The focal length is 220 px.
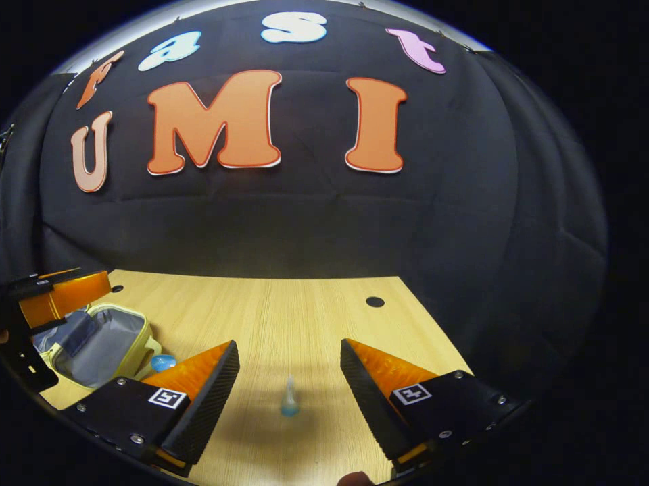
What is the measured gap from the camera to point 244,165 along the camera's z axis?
0.458m

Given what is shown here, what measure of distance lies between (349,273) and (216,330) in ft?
1.393

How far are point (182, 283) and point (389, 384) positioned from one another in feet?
2.241

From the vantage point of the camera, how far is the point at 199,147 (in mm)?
411

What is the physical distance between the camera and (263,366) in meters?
0.331

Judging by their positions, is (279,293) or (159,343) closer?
(159,343)

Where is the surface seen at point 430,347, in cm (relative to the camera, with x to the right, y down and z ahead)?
(25.3, 25.7, 38.9)

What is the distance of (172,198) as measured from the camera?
46.2 cm

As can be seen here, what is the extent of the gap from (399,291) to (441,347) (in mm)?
256

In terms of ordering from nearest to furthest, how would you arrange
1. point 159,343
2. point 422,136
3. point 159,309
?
1. point 159,343
2. point 159,309
3. point 422,136

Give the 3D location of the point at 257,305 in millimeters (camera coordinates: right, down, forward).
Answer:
(-168, 183, 515)

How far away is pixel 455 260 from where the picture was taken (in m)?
0.675

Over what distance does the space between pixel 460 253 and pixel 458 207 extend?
0.609 feet

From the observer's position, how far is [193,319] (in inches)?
16.65

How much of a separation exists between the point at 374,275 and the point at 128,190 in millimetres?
830

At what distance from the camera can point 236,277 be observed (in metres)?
0.626

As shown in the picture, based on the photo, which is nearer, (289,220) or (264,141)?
(264,141)

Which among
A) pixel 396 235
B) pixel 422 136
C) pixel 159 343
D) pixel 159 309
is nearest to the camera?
pixel 159 343

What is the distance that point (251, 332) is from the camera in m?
0.418

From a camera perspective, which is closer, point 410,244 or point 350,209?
point 350,209

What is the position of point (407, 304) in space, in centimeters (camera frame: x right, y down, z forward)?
(24.0, 18.9, 55.7)

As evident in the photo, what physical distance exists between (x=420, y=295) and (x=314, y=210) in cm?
54.1

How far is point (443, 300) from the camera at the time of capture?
682 millimetres
